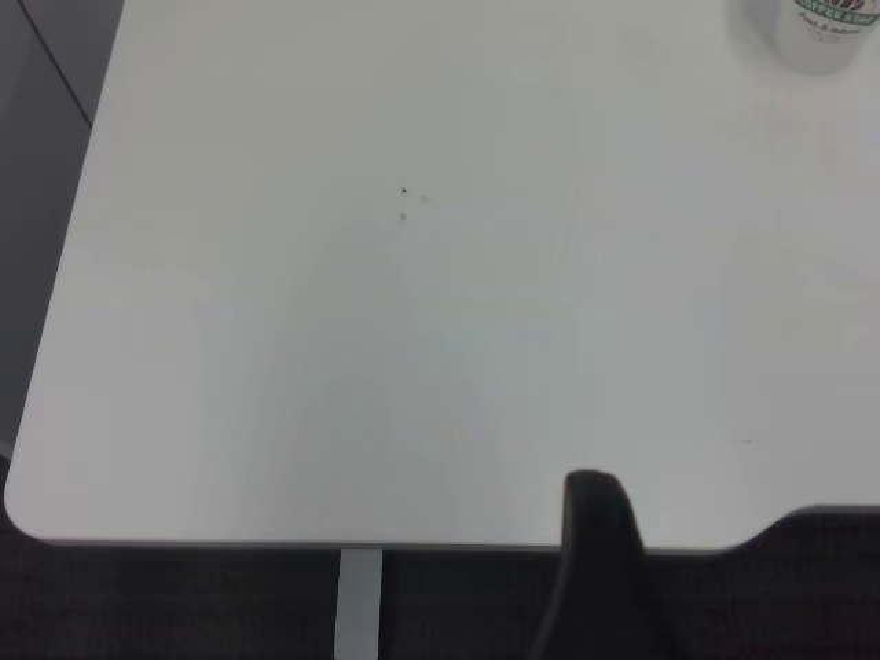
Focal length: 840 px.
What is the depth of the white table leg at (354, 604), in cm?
122.0
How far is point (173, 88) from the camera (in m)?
0.612
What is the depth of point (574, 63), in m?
0.619
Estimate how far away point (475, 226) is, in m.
0.558
